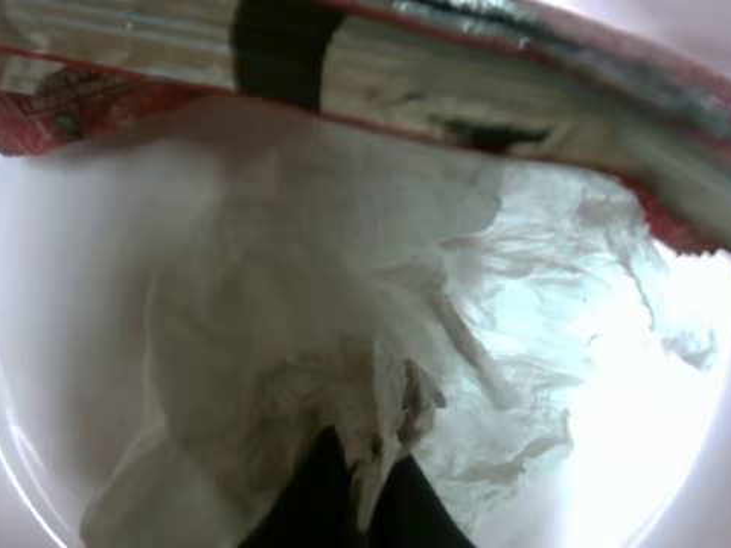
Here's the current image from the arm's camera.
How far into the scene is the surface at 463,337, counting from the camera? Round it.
Around 9 cm.

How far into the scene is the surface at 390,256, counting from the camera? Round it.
Around 9 cm.

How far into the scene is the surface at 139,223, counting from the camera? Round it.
Around 10 cm.

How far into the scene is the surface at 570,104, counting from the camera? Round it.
Around 8 cm.

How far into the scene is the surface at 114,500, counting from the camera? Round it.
Around 10 cm.

